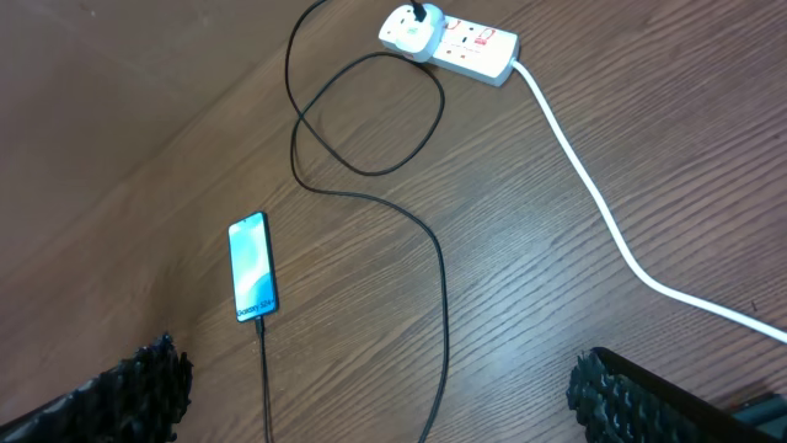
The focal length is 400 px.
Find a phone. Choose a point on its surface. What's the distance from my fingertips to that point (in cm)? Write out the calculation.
Where the fingertips would meet: pixel (389, 366), depth ≈ 9.5 cm
Phone: pixel (255, 297), depth ≈ 58.8 cm
Ahead = object depth − fingertip depth = 58.8 − 9.5 = 49.3 cm
Right of the fingertips ≈ -19.8 cm
Down from the fingertips ≈ 7.9 cm
Distance = √(ahead² + right² + down²) = √(49.3² + (-19.8)² + 7.9²) = 53.7 cm
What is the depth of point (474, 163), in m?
0.50
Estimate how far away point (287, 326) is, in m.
0.56
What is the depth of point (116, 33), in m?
0.60
